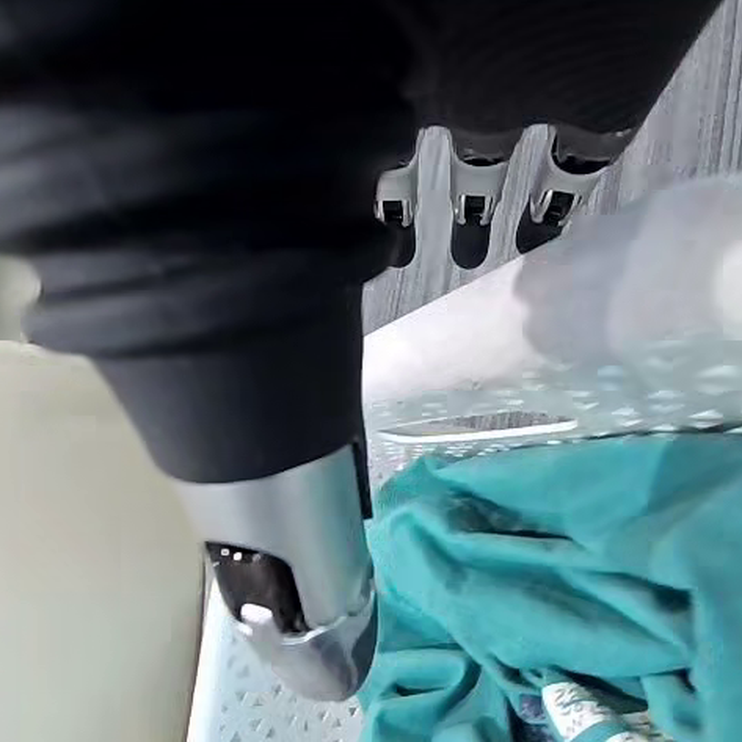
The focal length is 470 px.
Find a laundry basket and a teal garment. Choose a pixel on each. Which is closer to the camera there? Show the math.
Laundry basket: at (733, 303), depth ≈ 7.6 cm
Teal garment: at (681, 576), depth ≈ 11.8 cm
Comparison: 7.6 < 11.8
Answer: laundry basket
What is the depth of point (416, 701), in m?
0.179
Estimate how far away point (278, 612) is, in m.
0.068
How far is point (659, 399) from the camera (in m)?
0.113
